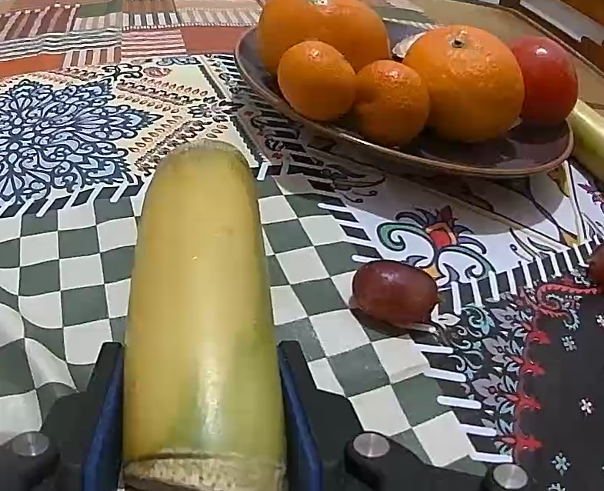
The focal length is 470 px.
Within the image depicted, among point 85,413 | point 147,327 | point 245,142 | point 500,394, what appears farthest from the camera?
point 245,142

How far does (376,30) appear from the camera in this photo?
207 mm

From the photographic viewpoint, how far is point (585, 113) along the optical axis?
0.26 meters

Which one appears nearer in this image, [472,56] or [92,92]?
[472,56]

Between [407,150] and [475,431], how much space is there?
0.421 ft

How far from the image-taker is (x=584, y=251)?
0.646 feet

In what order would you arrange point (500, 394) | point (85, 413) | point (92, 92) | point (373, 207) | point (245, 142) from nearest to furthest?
point (85, 413)
point (500, 394)
point (373, 207)
point (245, 142)
point (92, 92)

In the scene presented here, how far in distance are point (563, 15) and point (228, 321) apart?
5.747 ft

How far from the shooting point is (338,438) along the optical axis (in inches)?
3.31

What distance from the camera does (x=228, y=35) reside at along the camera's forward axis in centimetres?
80.8

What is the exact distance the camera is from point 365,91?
0.622 feet

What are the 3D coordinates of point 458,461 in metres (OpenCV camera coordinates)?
(0.046, 0.059, 0.118)

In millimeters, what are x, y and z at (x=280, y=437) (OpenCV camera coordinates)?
(-3, 40, 93)

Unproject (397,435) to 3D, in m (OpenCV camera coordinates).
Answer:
(0.028, 0.052, 0.123)

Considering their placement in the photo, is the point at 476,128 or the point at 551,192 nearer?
the point at 476,128

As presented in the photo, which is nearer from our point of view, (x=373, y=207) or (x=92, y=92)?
(x=373, y=207)

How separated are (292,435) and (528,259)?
141mm

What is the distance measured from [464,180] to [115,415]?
7.41 inches

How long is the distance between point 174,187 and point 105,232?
0.160 feet

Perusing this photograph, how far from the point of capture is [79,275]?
5.75 inches

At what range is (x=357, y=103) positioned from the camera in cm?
19.2

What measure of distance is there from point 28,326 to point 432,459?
120 millimetres

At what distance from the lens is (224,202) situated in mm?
127
